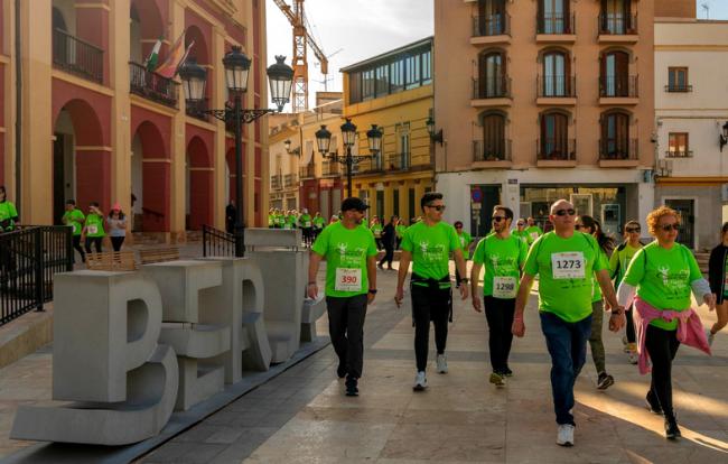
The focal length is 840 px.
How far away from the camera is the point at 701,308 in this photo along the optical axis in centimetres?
1569

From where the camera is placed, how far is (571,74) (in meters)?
40.7

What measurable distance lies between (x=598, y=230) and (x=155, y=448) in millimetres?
5396

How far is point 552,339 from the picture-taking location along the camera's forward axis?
243 inches

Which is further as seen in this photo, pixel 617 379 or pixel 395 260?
pixel 395 260

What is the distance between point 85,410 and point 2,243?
5465 mm

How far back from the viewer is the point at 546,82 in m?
40.9

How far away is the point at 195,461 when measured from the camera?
5.62 m

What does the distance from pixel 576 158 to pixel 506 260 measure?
33683 mm

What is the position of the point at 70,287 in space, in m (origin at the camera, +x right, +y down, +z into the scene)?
(-1.96, 0.37, 5.62)

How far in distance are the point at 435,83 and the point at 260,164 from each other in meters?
10.8

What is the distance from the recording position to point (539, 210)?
4147 centimetres

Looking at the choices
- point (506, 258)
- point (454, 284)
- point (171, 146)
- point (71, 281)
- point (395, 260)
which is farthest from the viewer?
point (395, 260)

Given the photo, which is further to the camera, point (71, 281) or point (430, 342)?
point (430, 342)

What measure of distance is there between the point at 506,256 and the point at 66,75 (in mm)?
14967

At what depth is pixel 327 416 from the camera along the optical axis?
685 cm

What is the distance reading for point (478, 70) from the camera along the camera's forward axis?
41281 mm

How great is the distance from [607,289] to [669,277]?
449 millimetres

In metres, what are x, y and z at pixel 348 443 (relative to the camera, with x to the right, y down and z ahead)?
(-0.11, 1.50, 6.00)

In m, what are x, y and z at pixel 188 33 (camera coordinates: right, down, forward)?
(-6.14, -6.97, 29.55)

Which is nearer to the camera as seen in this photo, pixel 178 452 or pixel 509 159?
pixel 178 452

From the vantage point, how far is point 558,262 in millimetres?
6184

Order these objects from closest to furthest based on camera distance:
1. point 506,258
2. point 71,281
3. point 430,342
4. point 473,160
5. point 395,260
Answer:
1. point 71,281
2. point 506,258
3. point 430,342
4. point 395,260
5. point 473,160
